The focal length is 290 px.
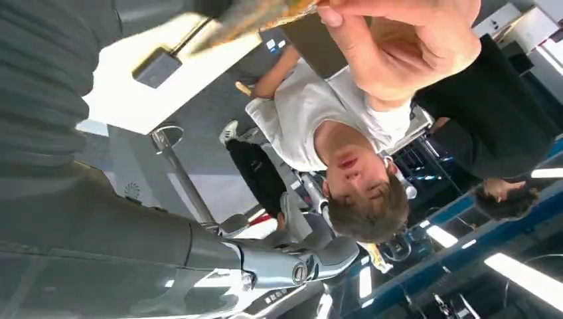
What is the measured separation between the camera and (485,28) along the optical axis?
2221mm

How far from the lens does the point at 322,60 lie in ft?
0.970

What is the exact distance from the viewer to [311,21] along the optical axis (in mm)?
321
